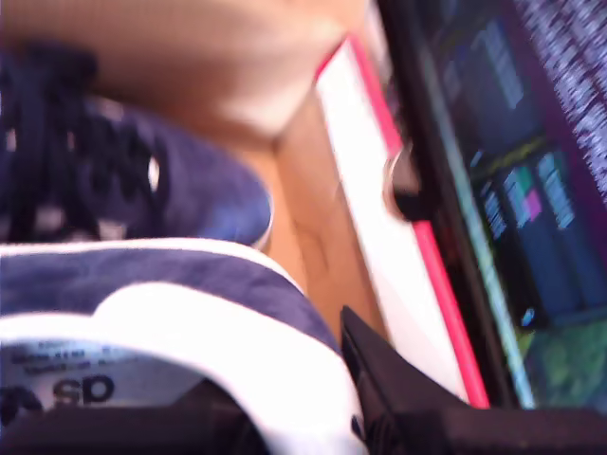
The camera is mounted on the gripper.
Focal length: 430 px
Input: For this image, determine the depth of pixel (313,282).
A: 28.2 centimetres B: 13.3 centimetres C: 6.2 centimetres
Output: A
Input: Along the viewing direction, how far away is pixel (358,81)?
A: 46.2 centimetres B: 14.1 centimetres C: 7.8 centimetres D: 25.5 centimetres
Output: D
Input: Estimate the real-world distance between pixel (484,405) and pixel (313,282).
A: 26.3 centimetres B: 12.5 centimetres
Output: B
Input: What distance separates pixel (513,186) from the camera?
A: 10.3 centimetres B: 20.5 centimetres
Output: B
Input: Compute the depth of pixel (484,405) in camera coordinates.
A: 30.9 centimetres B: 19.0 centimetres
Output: B
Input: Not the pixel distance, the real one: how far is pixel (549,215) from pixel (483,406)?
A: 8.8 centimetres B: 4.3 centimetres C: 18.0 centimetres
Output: A
